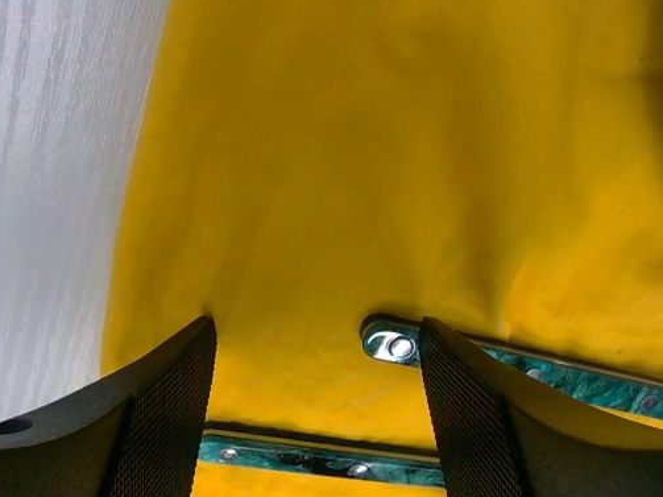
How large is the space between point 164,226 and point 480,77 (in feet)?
0.268

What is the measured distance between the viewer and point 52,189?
0.125m

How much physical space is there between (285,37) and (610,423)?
0.093m

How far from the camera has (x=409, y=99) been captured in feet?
0.390

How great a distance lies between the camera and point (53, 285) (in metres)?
0.138

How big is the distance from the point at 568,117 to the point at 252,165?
2.93 inches

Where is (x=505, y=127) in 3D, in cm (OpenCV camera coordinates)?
(4.0, -2.8, 12.0)

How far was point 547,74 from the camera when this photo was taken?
115 mm

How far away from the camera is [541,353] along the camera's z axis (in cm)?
16.3

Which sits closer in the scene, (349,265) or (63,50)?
(63,50)

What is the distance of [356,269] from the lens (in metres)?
0.142

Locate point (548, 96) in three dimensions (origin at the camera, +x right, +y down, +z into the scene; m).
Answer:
(0.049, -0.034, 0.117)

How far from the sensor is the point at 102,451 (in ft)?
0.244

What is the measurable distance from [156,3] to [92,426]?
0.273 ft

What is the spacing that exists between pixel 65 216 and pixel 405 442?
5.13 inches

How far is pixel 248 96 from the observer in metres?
0.115

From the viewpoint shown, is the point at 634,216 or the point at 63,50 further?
the point at 634,216

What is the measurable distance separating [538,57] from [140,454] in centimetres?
11.3

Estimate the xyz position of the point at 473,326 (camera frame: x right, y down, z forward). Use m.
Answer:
(0.043, 0.024, 0.156)

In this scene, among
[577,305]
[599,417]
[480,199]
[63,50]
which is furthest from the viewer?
[577,305]

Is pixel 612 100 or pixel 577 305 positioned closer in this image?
pixel 612 100

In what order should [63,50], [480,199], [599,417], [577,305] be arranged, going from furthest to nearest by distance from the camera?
[577,305] → [480,199] → [63,50] → [599,417]

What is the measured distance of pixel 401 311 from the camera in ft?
0.500
